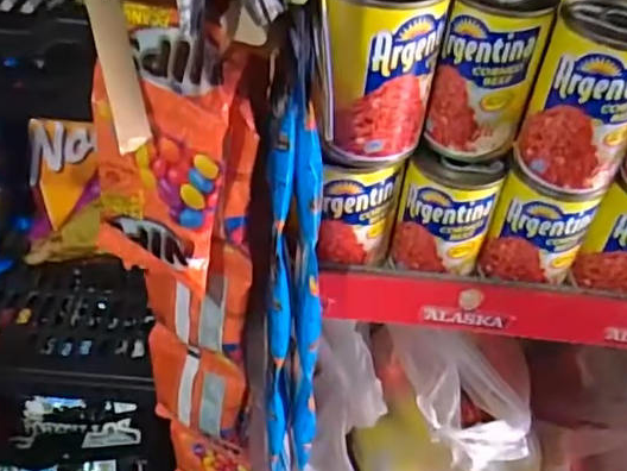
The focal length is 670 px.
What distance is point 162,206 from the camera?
0.285 m

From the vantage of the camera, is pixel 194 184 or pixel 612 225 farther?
pixel 612 225

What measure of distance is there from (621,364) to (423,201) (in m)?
0.555

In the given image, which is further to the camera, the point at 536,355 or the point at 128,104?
the point at 536,355

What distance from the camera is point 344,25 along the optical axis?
30.0 centimetres

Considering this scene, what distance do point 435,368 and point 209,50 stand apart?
1.500ft

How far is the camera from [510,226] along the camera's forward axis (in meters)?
0.373

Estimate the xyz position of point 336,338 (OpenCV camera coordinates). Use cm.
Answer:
(2.1, 9.1, 60.4)

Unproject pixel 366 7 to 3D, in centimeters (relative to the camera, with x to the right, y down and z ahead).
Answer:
(2.3, -9.9, 28.9)

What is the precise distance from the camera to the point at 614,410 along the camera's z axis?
0.797 m

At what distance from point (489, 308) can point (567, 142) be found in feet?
0.376

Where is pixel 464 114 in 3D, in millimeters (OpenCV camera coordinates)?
(77, -62, 341)

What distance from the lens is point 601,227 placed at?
37.8cm

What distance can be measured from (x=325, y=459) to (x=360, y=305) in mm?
330

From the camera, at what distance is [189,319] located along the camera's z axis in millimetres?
350

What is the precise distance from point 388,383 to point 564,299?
0.377 metres

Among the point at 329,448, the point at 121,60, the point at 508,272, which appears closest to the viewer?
the point at 121,60

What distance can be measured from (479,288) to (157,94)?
21.8cm

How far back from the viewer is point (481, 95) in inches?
12.98

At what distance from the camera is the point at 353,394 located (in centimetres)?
60.5

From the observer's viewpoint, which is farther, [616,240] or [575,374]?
[575,374]

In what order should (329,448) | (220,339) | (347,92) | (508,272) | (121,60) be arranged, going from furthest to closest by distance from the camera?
(329,448), (508,272), (220,339), (347,92), (121,60)

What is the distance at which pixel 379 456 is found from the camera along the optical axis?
0.728m
